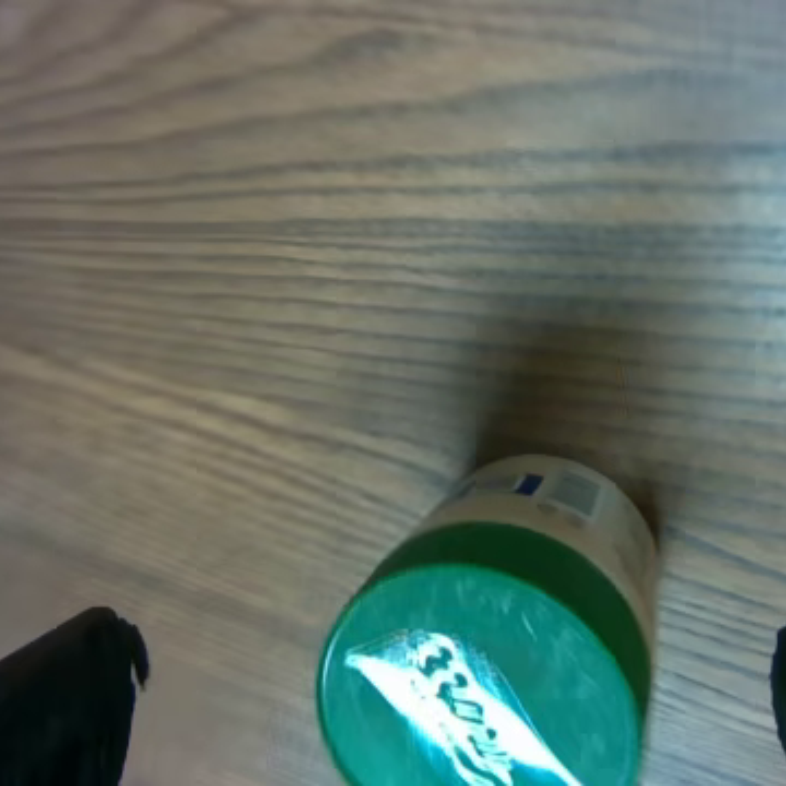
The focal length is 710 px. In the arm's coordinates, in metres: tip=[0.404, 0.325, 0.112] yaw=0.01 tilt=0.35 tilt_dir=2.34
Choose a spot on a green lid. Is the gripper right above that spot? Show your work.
Green lid: pixel (483, 686)
Where the gripper would land: (525, 533)
Offset right in the picture ~ -0.005 m
Offset up in the picture ~ -0.025 m
Picture right, in the arm's axes = (cos(yaw), sin(yaw)) = (cos(0.01), sin(0.01)) = (1.000, 0.010)
Picture up, in the arm's axes = (-sin(yaw), cos(yaw)) = (-0.010, 1.000)
Move = offset right * picture right + offset up * picture up = -0.005 * (1.000, 0.010) + (-0.025) * (-0.010, 1.000) = (-0.005, -0.025) m
Goal = tip + move = (0.404, 0.325) + (-0.005, -0.025) = (0.399, 0.300) m
Length of the move = sqrt((-0.005)**2 + (-0.025)**2) = 0.025 m
Lined up (within 0.02 m)? 0.025 >= 0.02, so no
